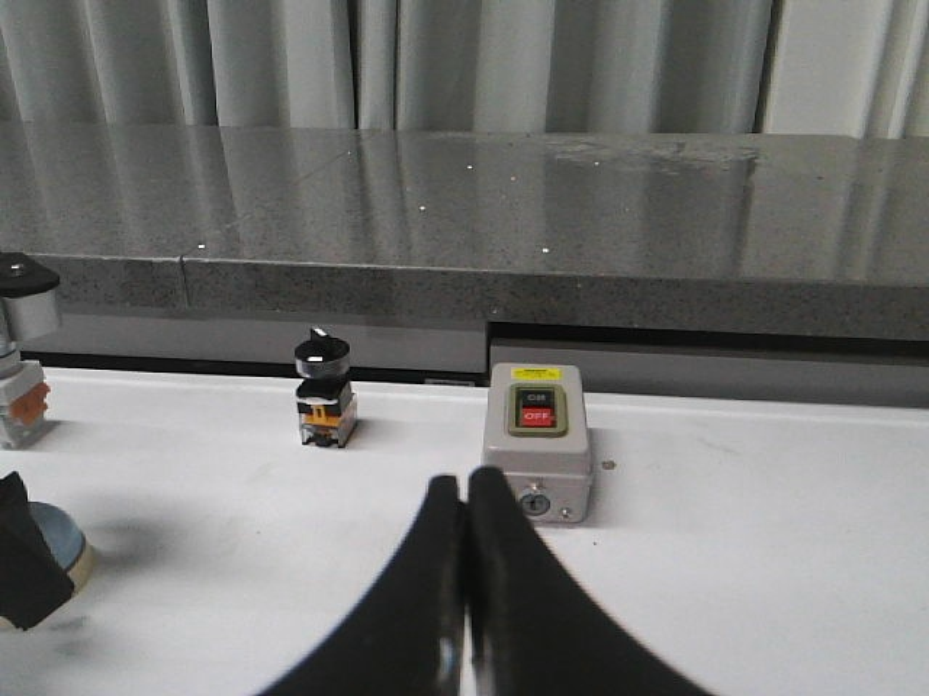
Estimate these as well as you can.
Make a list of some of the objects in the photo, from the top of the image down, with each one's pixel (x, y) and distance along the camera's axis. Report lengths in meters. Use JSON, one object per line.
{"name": "black plastic part", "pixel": [328, 348], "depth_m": 0.452}
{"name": "gray switch box", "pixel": [536, 432], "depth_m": 0.387}

